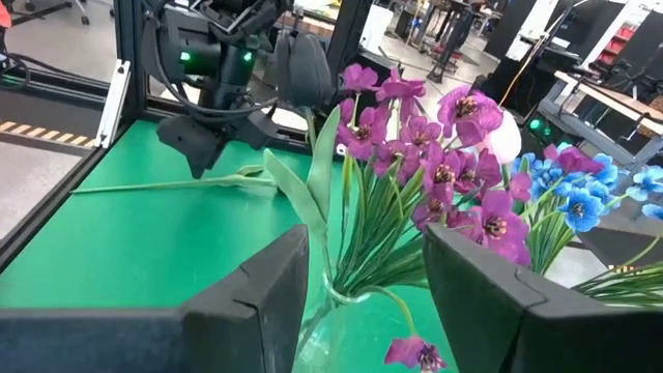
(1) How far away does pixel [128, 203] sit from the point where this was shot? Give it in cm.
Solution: roughly 46.1 cm
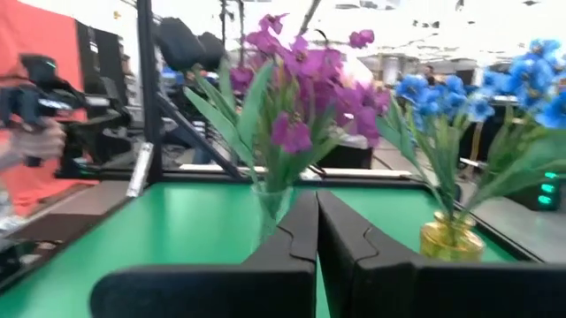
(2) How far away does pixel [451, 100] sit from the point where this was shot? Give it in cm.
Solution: roughly 36.5 cm
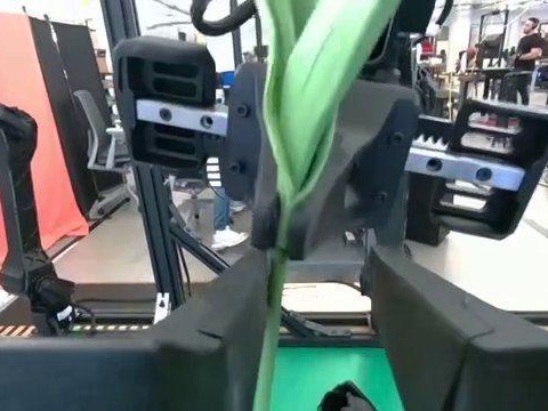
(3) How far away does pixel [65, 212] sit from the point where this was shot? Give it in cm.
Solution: roughly 315.6 cm
